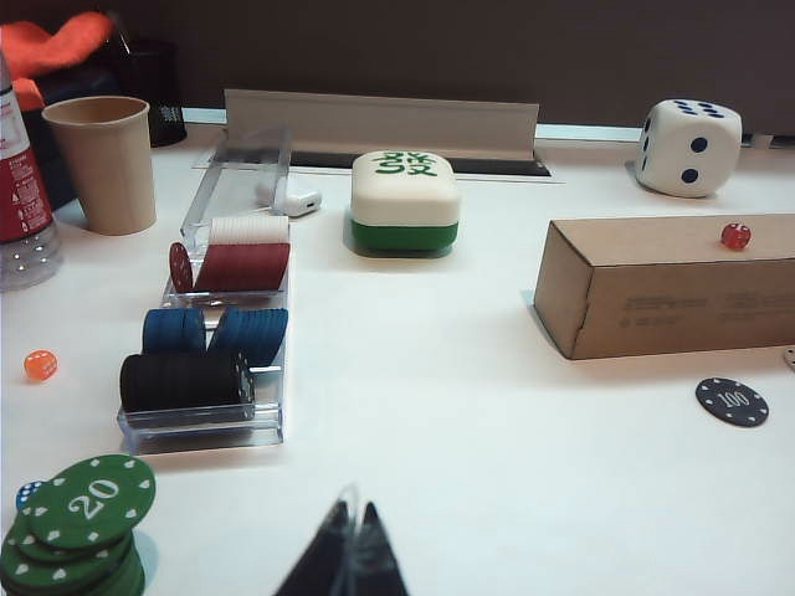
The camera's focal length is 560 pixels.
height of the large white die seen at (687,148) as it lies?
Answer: Around 8.1 centimetres
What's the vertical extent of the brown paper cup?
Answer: Around 9.3 centimetres
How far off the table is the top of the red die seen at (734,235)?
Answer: Around 7.8 centimetres
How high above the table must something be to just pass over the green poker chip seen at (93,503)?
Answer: Around 5.5 centimetres
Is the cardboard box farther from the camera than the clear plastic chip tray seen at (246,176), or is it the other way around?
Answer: The clear plastic chip tray
